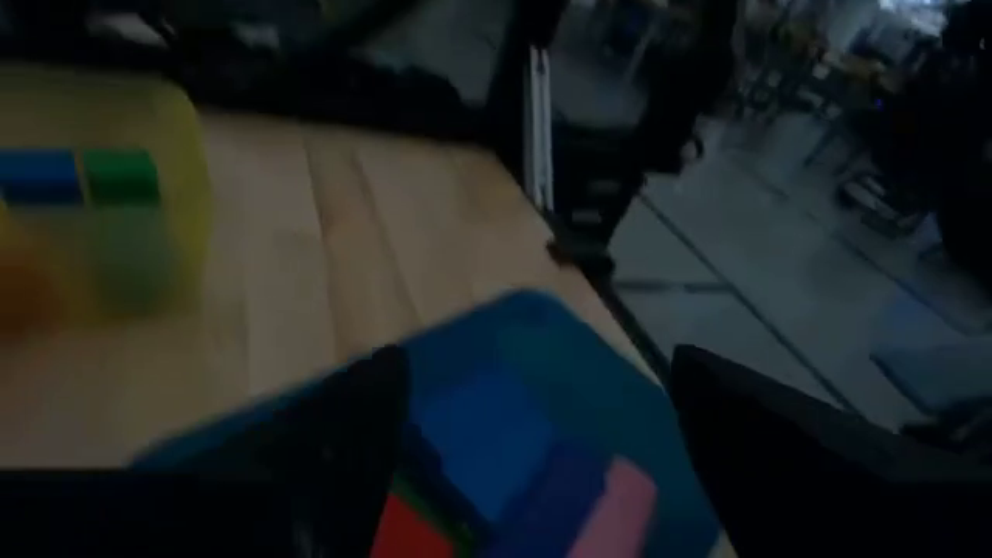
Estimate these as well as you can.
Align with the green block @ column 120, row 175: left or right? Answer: left
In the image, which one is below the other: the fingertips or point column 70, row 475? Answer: point column 70, row 475
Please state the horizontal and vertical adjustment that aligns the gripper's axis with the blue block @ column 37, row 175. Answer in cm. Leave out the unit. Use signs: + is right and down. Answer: (-20.2, -2.7)
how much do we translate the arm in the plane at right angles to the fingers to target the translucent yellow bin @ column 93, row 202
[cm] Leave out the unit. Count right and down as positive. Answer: (-18.7, -1.5)
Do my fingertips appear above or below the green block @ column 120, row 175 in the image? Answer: below
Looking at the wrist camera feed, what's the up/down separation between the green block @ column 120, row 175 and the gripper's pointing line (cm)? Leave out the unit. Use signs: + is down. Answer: -2.5
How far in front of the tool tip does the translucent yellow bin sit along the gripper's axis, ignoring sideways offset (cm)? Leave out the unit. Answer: 11.8
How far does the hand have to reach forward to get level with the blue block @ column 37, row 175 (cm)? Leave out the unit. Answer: 11.2
